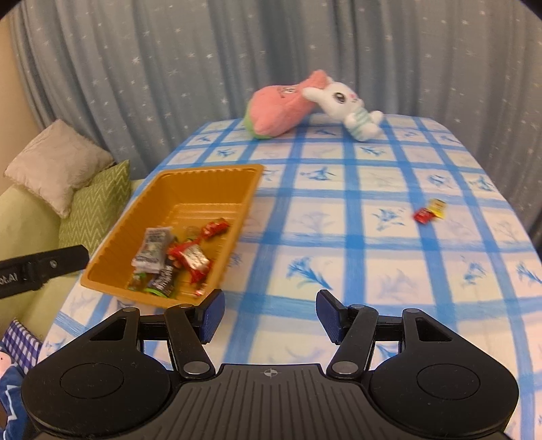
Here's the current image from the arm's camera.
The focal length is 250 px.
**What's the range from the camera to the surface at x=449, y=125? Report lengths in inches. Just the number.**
26.8

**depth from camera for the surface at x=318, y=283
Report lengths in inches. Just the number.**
12.1

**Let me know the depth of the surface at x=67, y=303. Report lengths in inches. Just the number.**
13.0

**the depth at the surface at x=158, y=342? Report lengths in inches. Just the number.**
10.0

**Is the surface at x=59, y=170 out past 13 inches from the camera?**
yes

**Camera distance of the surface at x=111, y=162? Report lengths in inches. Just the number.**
41.4

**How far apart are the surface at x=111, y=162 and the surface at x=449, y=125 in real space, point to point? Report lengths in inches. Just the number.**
58.6

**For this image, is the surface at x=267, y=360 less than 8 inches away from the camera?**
no

